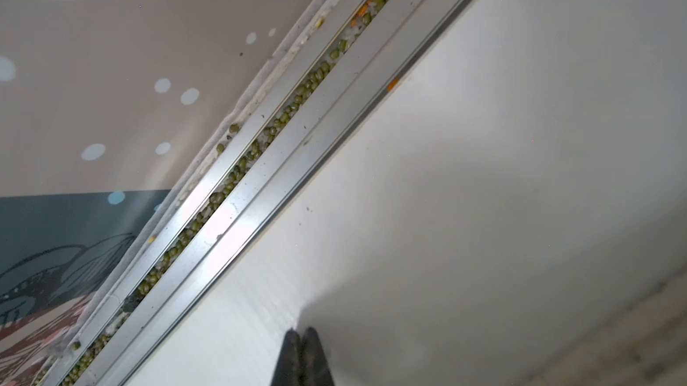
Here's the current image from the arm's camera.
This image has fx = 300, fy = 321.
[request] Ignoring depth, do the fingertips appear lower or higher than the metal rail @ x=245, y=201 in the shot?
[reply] lower
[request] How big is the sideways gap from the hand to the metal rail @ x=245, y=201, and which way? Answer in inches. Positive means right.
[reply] -1.1
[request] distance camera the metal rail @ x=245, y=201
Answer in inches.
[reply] 6.1
